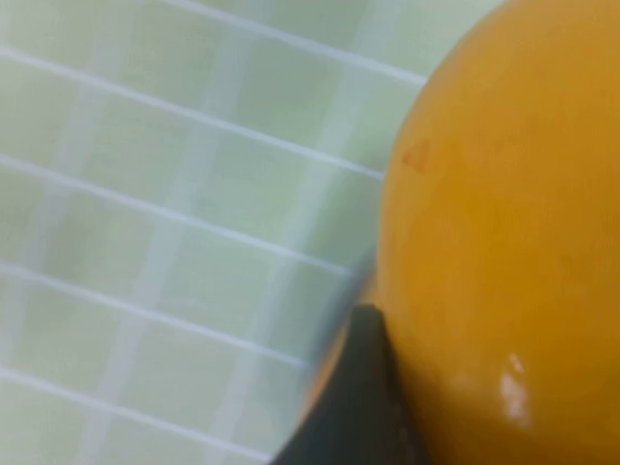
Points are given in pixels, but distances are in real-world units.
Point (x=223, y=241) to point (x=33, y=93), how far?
10.9 cm.
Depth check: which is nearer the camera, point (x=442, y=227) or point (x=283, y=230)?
Point (x=442, y=227).
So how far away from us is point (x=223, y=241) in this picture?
29.4 cm.
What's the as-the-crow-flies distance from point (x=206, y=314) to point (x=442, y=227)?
22.3 cm.
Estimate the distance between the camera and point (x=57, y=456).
29.8 cm.
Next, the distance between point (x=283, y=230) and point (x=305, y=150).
3.7 cm.
